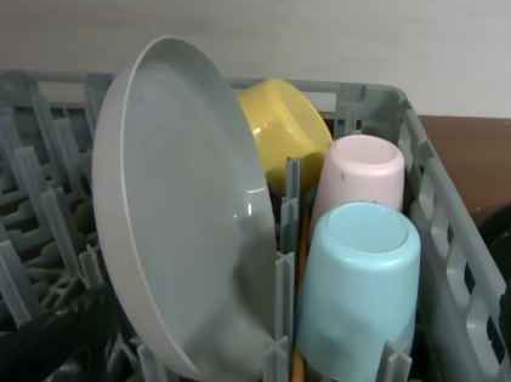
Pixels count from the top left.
Q1. If you want to line up with the pink cup located at (363, 170), is it a left or a right move? Use a full sentence.
A1. To reach the pink cup located at (363, 170), the hand has to go right.

Q2. What distance along the pointing axis separates the jaws from the blue cup located at (361, 284)? [m] Use a full sentence.
A2. Only counting the approach direction, the blue cup located at (361, 284) is forward of the fingertip plane by 0.079 m.

Q3. Along the line the hand is pointing, how far ahead of the fingertips does the pink cup located at (363, 170) lie? [m] Use a full sentence.
A3. Along where the gripper points, the separation between its tips and the pink cup located at (363, 170) is 0.170 m.

Q4. Should you shift left or right to be lined up with the blue cup located at (361, 284)? Use a full sentence.
A4. To reach the blue cup located at (361, 284), the hand has to go right.

